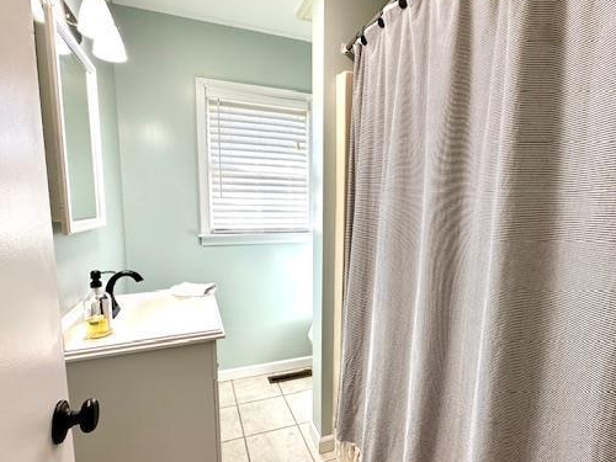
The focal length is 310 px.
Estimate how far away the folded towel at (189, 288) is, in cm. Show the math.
Edges: (168, 290), (214, 289)
Physical size ≈ 23.8 cm
Size in pixels = sqrt((214 - 168)^2 + (290 - 289)^2) = 46 px
Distance = focal length * physical size / size in pixels = 310 * 23.8 / 46 = 160.4 cm
